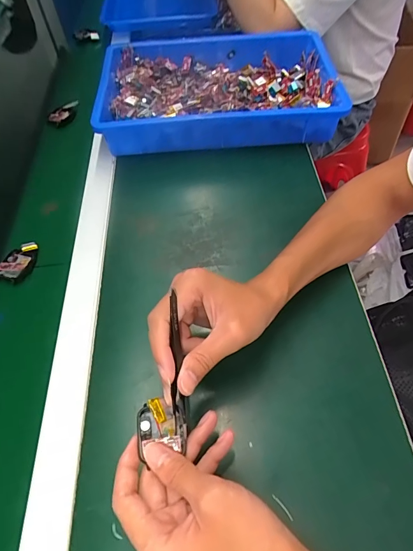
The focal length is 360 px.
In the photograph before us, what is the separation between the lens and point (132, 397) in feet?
1.180

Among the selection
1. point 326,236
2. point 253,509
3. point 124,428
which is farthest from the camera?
point 326,236

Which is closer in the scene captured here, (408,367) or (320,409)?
(320,409)

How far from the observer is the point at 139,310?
1.353 feet

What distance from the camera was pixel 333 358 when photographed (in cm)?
37.3

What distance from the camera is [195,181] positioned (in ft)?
1.786

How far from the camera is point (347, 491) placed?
30.5cm

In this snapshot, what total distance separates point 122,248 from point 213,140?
22.2 centimetres

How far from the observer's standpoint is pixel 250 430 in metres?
0.338

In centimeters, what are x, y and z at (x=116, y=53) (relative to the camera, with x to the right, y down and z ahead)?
(-15.6, -38.7, 63.1)

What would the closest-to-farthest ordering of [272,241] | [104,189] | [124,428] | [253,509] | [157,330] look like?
[253,509] → [157,330] → [124,428] → [272,241] → [104,189]

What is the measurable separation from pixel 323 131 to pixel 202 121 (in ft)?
0.593

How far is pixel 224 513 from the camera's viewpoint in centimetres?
23.0

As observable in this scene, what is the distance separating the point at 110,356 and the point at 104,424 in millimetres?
67

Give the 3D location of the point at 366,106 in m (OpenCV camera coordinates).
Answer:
(0.400, -0.423, 0.905)

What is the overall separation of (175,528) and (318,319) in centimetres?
24.4

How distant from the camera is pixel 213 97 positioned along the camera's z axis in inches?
22.55

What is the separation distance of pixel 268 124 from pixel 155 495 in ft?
1.534

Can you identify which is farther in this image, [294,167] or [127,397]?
[294,167]

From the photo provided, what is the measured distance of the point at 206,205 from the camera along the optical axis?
0.503m

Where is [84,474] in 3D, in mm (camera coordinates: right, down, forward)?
(-109, 177, 323)

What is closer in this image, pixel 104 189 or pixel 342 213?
pixel 342 213

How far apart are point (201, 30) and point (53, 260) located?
618 mm
